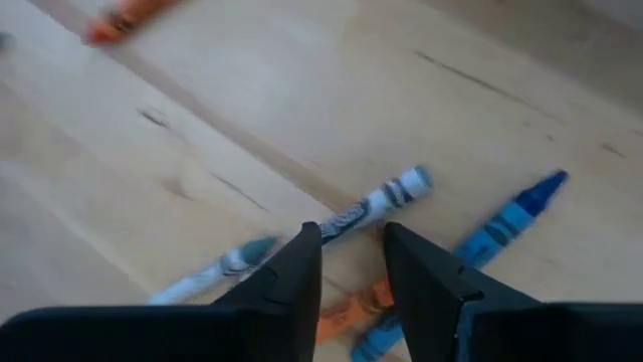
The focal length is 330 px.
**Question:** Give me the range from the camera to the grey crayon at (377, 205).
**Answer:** The depth is 10.6 cm.

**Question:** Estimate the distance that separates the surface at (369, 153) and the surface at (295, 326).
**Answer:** Approximately 6.4 cm.

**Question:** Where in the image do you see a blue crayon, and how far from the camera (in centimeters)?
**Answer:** (512, 215), 9.4 cm

